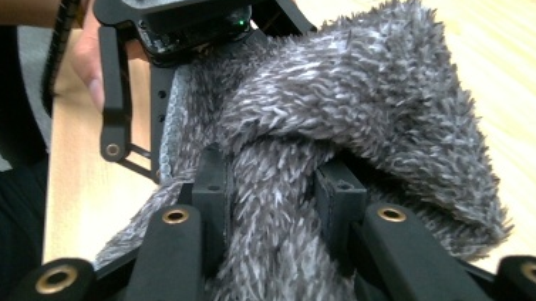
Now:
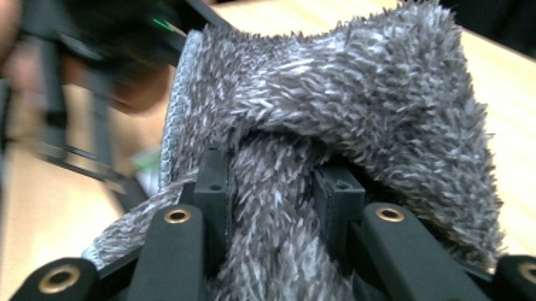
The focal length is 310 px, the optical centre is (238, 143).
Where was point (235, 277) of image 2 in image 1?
moved
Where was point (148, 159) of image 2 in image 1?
hidden
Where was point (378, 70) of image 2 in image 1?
moved
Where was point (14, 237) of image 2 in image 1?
[59, 199]
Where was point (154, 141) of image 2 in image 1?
hidden
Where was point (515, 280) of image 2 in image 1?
on the gripper
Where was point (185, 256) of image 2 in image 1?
on the gripper
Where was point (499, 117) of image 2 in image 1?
out of view
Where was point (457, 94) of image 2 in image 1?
moved
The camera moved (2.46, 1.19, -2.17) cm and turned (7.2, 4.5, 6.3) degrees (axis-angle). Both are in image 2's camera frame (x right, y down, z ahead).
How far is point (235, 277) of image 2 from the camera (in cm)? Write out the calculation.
Same point in image 1: it moved, so can't triangulate
Depth by eye ≈ 7.3 cm
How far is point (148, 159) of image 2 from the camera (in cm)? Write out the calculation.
Same point in image 1: hidden, so can't triangulate
Depth by eye ≈ 26.6 cm
